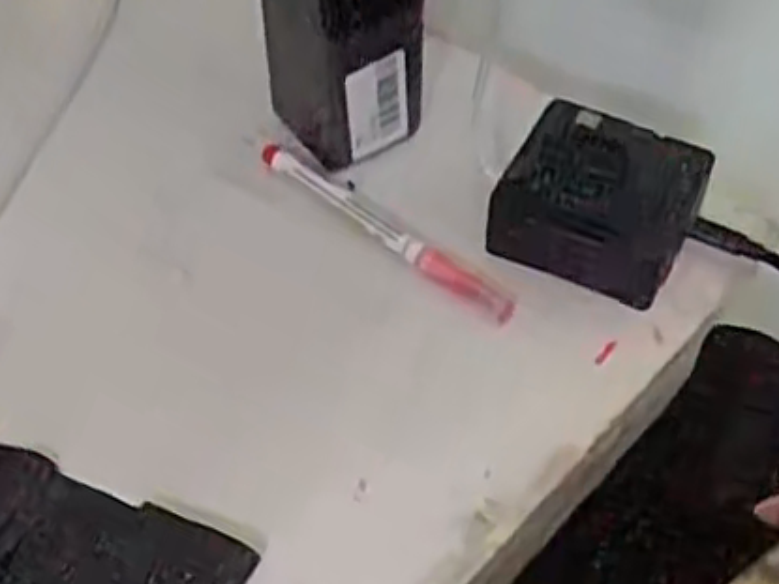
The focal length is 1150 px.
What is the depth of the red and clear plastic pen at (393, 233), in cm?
49.2
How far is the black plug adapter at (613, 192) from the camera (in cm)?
48.9
